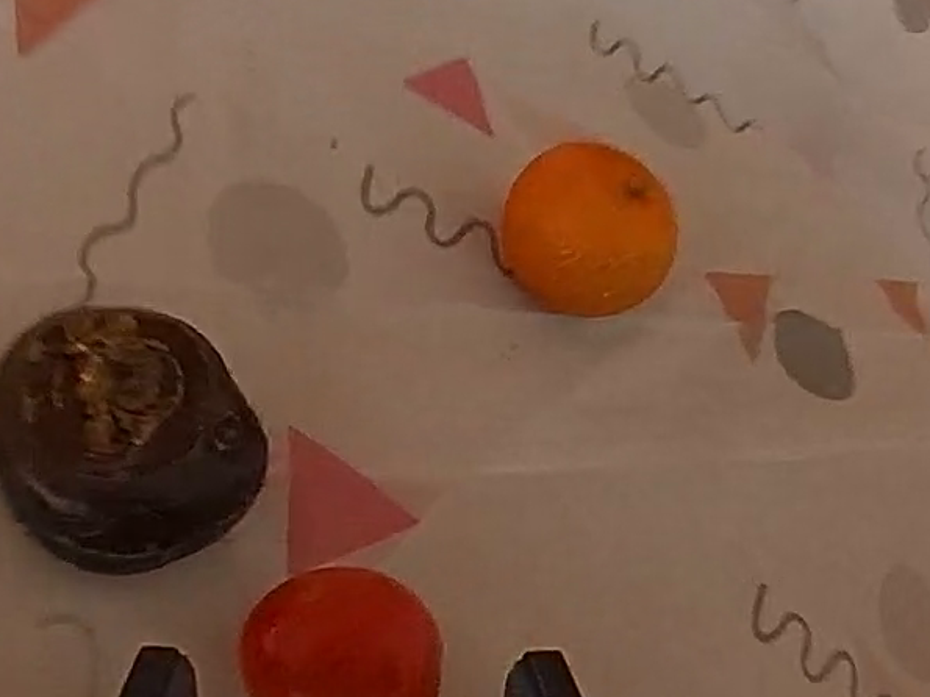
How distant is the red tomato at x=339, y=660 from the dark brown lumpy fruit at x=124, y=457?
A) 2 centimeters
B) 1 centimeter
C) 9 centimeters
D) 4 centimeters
D
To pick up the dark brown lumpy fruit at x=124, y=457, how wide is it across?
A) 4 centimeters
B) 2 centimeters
A
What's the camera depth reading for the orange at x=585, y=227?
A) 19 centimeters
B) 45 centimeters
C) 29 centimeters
A
